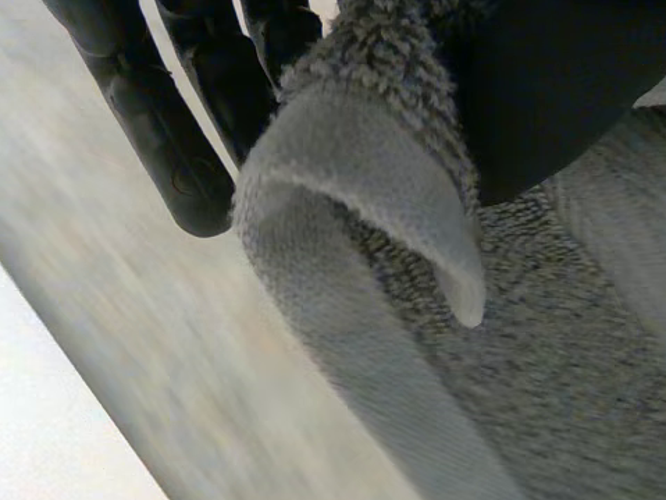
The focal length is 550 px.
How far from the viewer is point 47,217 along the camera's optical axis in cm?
60.1

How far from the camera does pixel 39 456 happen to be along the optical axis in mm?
534

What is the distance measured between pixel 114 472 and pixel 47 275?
0.220 m

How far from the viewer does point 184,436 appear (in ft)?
1.903

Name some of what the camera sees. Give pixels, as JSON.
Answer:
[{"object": "towel", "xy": [570, 375]}]

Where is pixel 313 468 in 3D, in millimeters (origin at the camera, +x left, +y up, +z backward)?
(19, -222, -567)

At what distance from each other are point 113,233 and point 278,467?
0.990ft

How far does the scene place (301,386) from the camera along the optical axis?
0.570 m

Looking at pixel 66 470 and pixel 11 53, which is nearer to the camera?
pixel 66 470

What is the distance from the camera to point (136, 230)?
0.591m

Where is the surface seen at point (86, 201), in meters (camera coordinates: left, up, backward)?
(0.267, 0.053, -0.597)

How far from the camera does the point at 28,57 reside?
0.608 meters

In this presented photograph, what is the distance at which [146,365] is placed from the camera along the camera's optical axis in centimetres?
58.6

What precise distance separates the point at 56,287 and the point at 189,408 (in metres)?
0.196

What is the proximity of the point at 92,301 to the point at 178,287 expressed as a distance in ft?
0.315

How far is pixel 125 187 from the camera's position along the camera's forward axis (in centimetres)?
59.3
